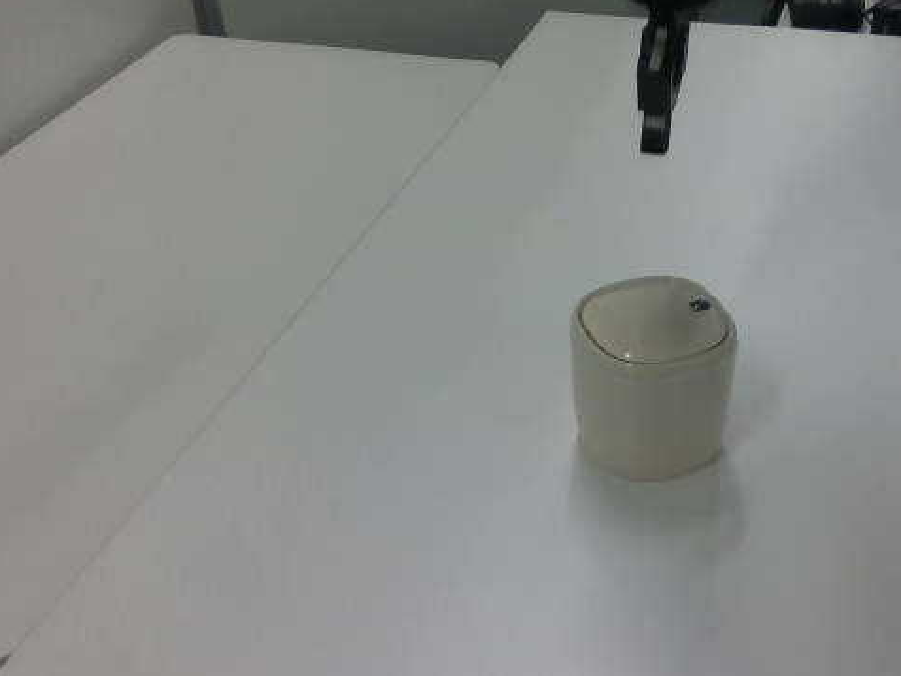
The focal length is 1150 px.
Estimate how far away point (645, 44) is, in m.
0.922
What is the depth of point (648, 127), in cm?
95.8
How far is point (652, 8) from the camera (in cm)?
88.9
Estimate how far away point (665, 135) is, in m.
0.965
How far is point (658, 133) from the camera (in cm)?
95.8
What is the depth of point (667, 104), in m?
0.923
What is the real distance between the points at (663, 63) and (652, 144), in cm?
9.6
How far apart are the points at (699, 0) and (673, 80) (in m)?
0.070
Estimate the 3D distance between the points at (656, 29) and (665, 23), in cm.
0.9
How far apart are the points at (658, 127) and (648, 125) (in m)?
0.008
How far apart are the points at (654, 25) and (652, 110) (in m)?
0.079
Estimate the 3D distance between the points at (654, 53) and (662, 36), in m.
0.017
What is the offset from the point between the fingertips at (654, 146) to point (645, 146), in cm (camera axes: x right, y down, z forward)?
-0.9, 0.1, -0.6
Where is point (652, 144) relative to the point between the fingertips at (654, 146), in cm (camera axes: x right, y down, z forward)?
-0.4, 0.1, -1.4
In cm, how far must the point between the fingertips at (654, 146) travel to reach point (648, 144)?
1.5
